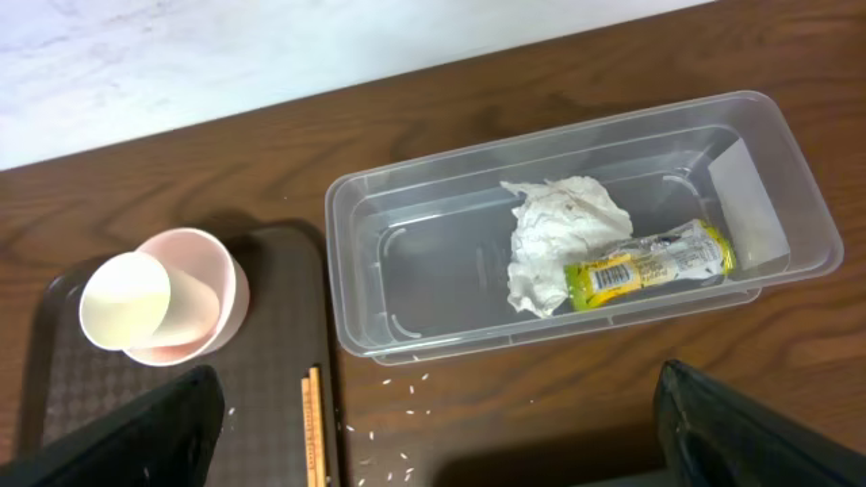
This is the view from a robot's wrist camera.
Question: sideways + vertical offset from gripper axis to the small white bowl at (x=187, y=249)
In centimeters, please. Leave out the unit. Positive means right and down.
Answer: (-22.3, 10.2)

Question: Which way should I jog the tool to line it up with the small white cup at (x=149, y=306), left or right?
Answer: left

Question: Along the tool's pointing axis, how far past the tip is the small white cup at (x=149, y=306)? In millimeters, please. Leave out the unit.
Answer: 213

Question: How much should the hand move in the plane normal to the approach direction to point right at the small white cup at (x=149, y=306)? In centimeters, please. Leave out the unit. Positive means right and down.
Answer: (-21.9, 11.5)

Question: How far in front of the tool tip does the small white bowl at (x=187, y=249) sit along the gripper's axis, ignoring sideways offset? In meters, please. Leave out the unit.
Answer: 0.288

